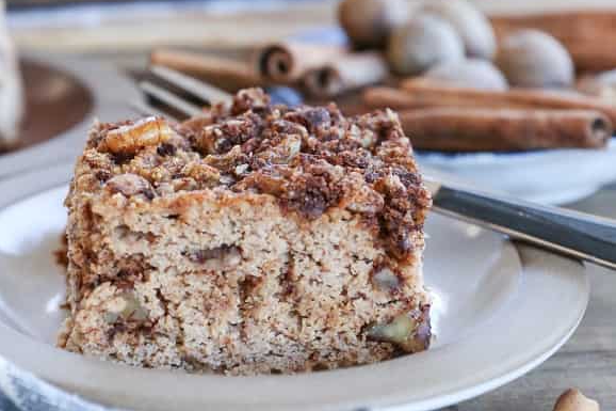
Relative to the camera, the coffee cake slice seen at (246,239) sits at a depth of 51 cm.
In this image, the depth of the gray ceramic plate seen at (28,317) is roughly 54 cm.
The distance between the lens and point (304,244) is 51 cm.
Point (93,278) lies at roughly 51 cm from the camera.
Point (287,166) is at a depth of 52 cm.
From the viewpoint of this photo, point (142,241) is 51 cm away.
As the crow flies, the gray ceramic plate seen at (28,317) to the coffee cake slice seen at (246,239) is 6 cm.
